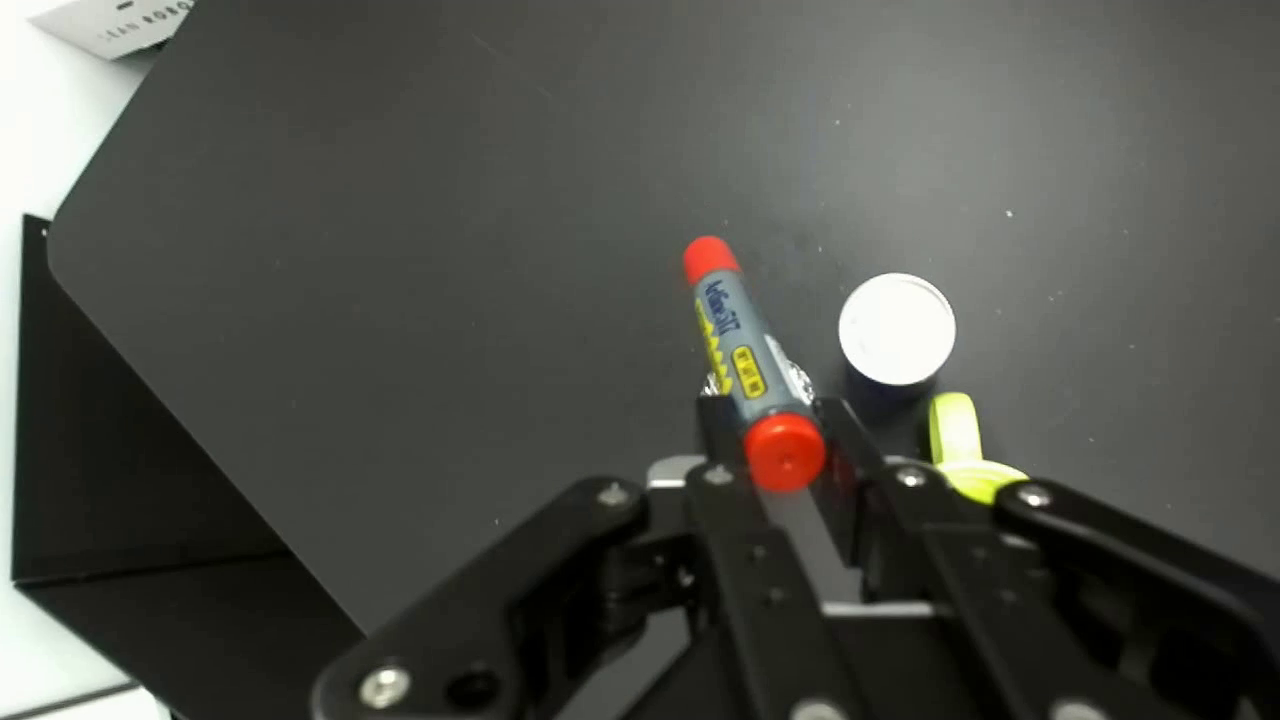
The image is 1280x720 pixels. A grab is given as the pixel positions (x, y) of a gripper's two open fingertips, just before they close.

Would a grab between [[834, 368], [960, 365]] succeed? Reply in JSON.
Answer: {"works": true}

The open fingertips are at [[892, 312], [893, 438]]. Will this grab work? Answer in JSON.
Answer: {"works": false, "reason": "finger_hits_object"}

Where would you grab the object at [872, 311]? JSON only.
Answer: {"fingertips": [[823, 333], [970, 346]]}

